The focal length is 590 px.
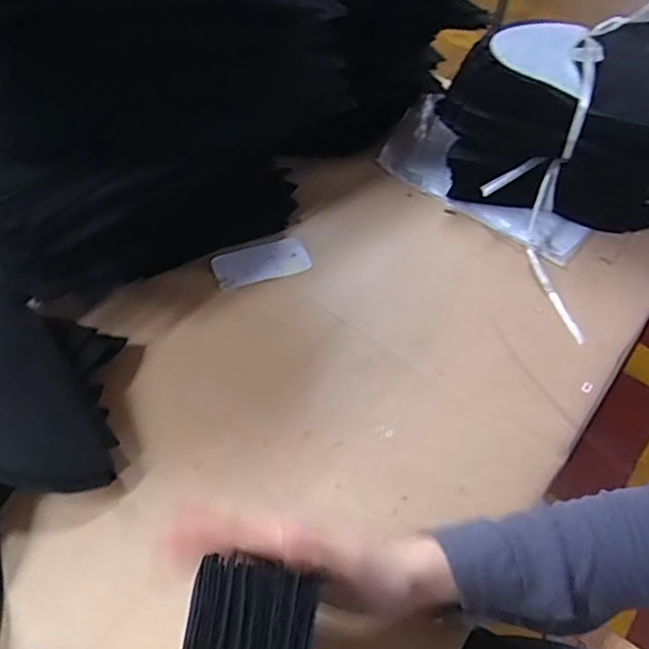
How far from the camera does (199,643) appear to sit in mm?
275

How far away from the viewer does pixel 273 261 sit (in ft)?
2.121

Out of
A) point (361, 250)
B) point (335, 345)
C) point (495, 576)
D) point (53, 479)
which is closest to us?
point (495, 576)

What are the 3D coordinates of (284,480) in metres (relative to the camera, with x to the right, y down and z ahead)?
(-0.034, 0.129, 0.502)

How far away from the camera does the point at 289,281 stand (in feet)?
2.060

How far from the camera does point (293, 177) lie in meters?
0.699

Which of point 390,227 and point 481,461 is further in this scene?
point 390,227

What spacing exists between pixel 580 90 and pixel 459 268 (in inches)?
8.28

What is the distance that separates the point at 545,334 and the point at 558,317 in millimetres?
27

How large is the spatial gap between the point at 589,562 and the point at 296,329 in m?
0.311

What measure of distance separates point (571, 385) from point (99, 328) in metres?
0.461

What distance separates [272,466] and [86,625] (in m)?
0.178

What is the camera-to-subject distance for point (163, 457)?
509 millimetres

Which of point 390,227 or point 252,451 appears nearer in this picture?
point 252,451

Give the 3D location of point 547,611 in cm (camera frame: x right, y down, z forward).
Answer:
(14.6, 18.7, 40.4)

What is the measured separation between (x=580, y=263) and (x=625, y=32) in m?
0.272

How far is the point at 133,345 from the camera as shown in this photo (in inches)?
22.50

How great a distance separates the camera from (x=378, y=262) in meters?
0.651

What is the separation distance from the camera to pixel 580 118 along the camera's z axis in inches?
23.24

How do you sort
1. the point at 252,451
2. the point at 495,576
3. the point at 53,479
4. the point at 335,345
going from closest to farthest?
the point at 495,576, the point at 53,479, the point at 252,451, the point at 335,345

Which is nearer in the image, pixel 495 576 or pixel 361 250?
pixel 495 576

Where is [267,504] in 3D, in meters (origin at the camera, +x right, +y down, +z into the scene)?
(-0.047, 0.146, 0.489)

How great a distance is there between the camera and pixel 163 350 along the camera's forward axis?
56.9 cm
